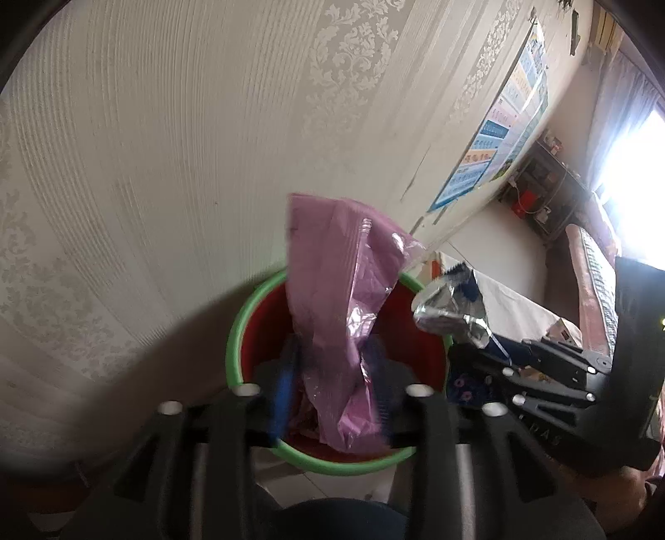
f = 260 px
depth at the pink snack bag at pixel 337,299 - 0.106 metres
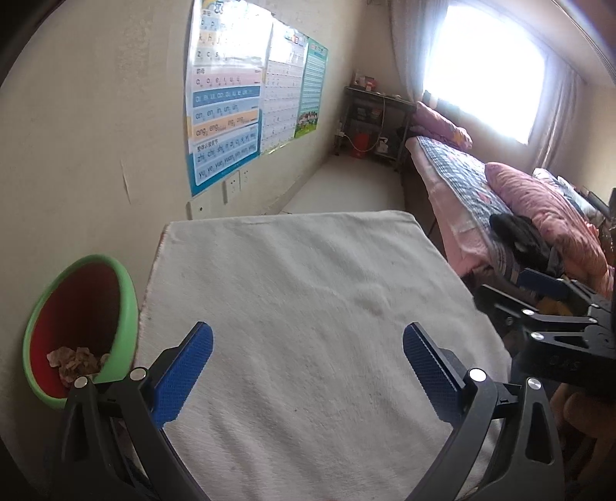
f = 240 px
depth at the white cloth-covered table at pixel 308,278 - 0.347 metres
